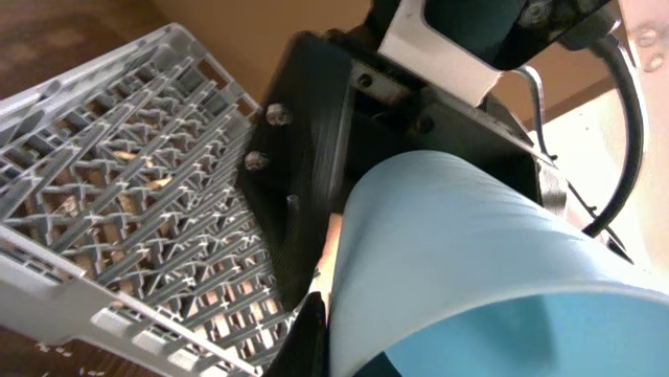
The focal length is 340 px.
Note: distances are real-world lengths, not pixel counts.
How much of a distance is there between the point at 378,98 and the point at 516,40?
0.05 m

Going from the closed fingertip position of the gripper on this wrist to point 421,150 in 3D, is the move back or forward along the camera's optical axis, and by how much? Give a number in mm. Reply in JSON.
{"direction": "forward", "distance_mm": 42}

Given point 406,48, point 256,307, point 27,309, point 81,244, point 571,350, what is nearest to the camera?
point 571,350

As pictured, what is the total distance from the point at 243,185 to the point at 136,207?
1.291ft

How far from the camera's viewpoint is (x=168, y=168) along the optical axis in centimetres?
51.9

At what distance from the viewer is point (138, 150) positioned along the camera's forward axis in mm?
491

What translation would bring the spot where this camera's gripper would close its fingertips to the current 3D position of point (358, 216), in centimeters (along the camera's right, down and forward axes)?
(0.8, -2.6, 0.8)

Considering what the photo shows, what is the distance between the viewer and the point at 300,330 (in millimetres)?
71

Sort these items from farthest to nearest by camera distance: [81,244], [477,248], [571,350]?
[81,244] → [571,350] → [477,248]

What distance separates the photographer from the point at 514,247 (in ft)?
0.20

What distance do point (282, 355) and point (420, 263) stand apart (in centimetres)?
3.1

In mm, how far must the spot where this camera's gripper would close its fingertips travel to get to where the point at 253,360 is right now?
440

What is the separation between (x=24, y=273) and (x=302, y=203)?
30.4cm

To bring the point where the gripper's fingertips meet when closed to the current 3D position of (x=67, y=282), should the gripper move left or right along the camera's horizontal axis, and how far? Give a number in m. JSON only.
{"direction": "left", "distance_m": 0.213}

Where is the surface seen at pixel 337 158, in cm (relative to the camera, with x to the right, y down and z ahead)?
(0.1, -0.8, 8.7)

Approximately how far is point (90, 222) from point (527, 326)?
0.43 meters

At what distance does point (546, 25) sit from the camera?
10.9cm

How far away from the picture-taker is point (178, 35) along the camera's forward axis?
23.85 inches

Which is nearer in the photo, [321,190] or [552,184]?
[321,190]

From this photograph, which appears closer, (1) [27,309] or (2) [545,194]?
(2) [545,194]

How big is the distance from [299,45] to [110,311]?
0.30 m

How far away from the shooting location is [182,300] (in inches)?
16.99

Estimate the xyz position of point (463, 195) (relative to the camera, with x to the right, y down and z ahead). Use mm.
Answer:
(33, 2, 87)

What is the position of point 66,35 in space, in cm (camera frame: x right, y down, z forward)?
(-41.0, -23.6, 51.3)

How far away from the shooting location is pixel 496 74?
0.419 feet

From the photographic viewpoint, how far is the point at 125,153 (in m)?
0.46
